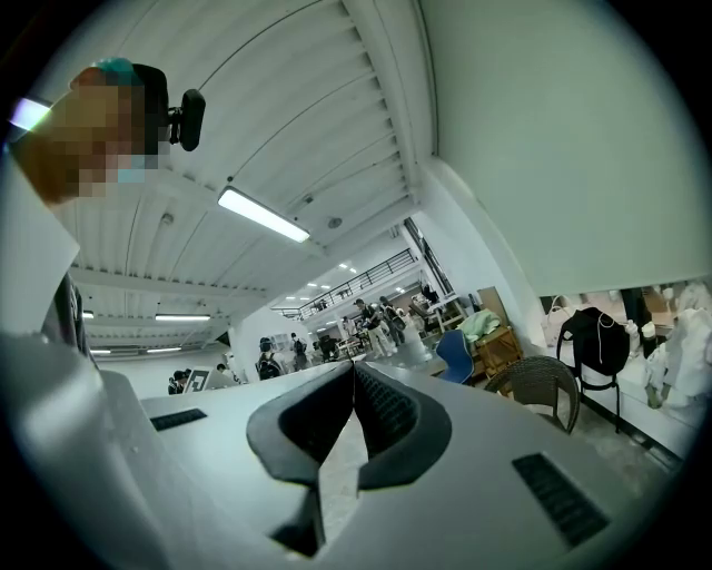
Where along the depth axis is pixel [505, 359], counting from the camera?
Answer: 105 centimetres
I want the depth gap: how far behind pixel [458, 331] is pixel [244, 242]?
Answer: 67 centimetres
which is deeper pixel [398, 134] or pixel [365, 180]
Answer: Pixel [365, 180]
Range to pixel [315, 172]?
Answer: 162 centimetres
